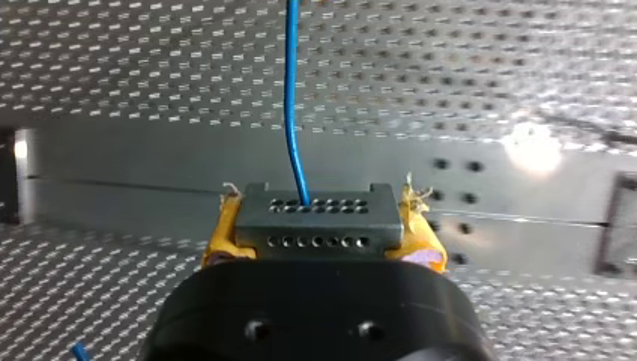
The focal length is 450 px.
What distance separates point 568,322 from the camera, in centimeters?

44.2 centimetres

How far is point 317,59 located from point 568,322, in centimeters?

35.1 centimetres

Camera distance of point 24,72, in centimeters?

44.0 centimetres

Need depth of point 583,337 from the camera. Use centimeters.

44.4 centimetres

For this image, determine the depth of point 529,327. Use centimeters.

44.6 centimetres

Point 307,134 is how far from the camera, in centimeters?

42.7 centimetres

